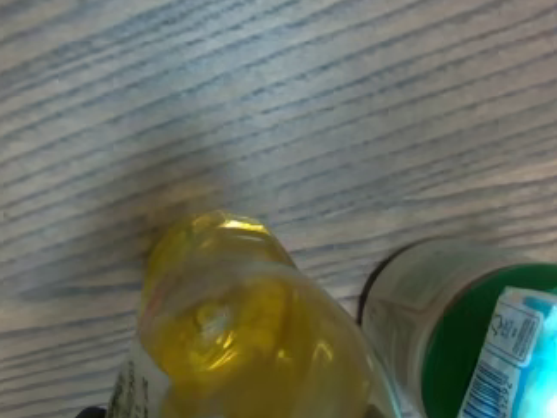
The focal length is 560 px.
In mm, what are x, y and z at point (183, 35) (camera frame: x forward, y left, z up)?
(210, 36, 65)

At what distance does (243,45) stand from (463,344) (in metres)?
0.132

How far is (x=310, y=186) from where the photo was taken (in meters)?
0.223

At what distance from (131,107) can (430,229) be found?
0.420ft

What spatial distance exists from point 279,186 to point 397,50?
6.9cm

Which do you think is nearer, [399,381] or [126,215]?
[399,381]

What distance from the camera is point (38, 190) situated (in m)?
0.206

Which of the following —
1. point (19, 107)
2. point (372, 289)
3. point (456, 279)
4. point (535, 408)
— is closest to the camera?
point (535, 408)

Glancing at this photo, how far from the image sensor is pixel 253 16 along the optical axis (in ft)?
0.702

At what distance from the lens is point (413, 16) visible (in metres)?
0.224

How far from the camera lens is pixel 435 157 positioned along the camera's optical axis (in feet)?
0.757

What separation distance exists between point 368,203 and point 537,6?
10.1 centimetres

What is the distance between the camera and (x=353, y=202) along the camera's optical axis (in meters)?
0.227

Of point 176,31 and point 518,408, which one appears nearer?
point 518,408

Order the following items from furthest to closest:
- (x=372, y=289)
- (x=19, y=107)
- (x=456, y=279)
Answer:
(x=372, y=289) → (x=19, y=107) → (x=456, y=279)

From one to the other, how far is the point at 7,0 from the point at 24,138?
50mm

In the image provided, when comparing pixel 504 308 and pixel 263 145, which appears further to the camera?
pixel 263 145

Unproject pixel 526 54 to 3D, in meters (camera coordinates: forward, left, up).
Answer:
(0.233, -0.097, 0.061)

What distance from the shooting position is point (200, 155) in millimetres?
215

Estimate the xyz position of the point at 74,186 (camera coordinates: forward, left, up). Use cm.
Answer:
(20.8, 7.8, 0.9)

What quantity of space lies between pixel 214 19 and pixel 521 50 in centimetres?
12.2

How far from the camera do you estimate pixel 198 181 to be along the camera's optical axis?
0.708 feet

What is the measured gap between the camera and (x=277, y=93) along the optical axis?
0.218 meters
